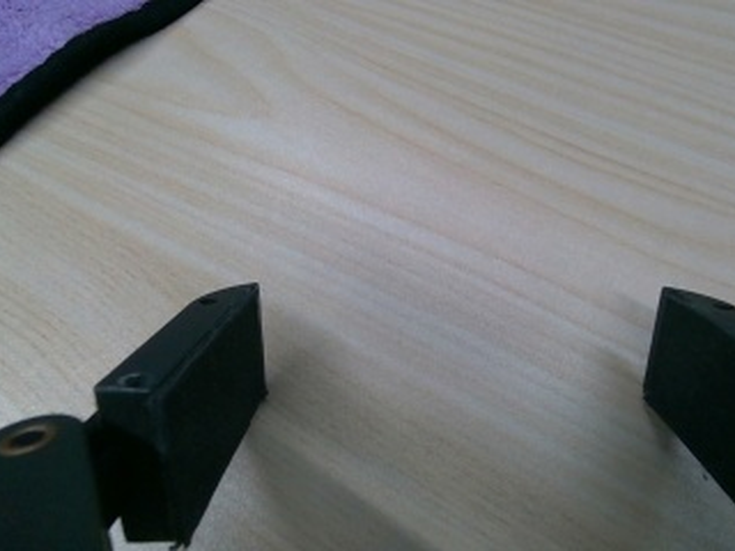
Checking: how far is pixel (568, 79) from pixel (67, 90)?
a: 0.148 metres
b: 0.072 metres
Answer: a
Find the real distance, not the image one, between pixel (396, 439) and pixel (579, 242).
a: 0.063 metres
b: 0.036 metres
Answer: a
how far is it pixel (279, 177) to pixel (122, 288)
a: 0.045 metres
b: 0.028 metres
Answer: a
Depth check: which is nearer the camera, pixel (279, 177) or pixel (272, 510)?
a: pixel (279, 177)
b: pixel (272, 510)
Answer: b
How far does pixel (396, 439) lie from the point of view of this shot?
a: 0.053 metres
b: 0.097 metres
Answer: b
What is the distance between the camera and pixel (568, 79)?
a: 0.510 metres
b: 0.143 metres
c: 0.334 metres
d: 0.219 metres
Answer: b
